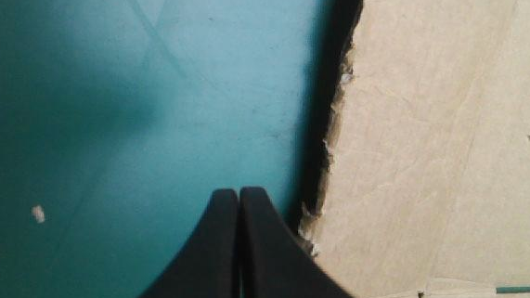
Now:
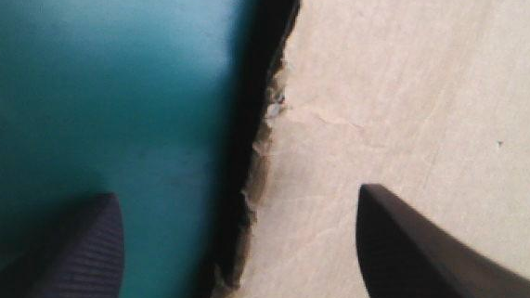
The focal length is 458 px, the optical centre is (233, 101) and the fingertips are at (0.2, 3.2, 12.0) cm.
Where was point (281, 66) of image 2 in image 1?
[351, 47]
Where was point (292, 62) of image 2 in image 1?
[358, 45]
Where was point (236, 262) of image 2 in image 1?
[318, 196]
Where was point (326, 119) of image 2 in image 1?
[382, 91]
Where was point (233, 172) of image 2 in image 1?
[314, 134]
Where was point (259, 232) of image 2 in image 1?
[335, 172]
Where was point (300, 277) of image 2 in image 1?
[366, 219]
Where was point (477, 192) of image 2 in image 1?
[513, 180]
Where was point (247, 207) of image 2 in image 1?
[327, 152]
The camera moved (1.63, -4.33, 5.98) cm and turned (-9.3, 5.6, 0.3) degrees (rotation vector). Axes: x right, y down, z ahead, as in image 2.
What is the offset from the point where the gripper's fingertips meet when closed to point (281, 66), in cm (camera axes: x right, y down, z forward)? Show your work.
Match in image 1: (351, 47)
Lens distortion: small
Corrected for the turn = (351, 47) rotated by (9.3, -5.6, -0.3) degrees = (307, -29)
Shift in y = -29 - 66 = -95 px
Pixels from centre = -29 - 101 = -130 px
Depth = (focal length * move down - pixels from centre * move ahead) / shift = (458 * (-4.33) - (-130) * 5.98) / (-95) = (-1983.14 - (-777.4)) / (-95) = -1205.74 / (-95) = 12.7 cm
Right of the camera = (x - centre x) * depth / focal length = (281 - 233) * 12.7 / 458 = 1.3 cm
Down from the camera = (y - centre y) * depth / focal length = (66 - 101) * 12.7 / 458 = -1.0 cm
Offset = (right, down, depth) - fingertips = (1.3, -1.0, 12.7) - (0.2, 3.2, 12.0) = (1.1, -4.2, 0.7) cm
Would the fingertips close on that exact spot? no
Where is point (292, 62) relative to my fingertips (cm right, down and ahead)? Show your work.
Match in image 1: (358, 45)
Lens distortion: small
Corrected for the turn = (358, 45) rotated by (9.3, -5.6, -0.3) degrees = (314, -31)
Shift in y = -31 - 62 = -93 px
Pixels from centre = -31 - 101 = -132 px
Depth = (focal length * move down - pixels from centre * move ahead) / shift = (458 * (-4.33) - (-132) * 5.98) / (-93) = (-1983.14 - (-789.36)) / (-93) = -1193.78 / (-93) = 12.8 cm
Right of the camera = (x - centre x) * depth / focal length = (292 - 233) * 12.8 / 458 = 1.6 cm
Down from the camera = (y - centre y) * depth / focal length = (62 - 101) * 12.8 / 458 = -1.1 cm
Offset = (right, down, depth) - fingertips = (1.6, -1.1, 12.8) - (0.2, 3.2, 12.0) = (1.4, -4.3, 0.8) cm
Would the fingertips close on that exact spot? no
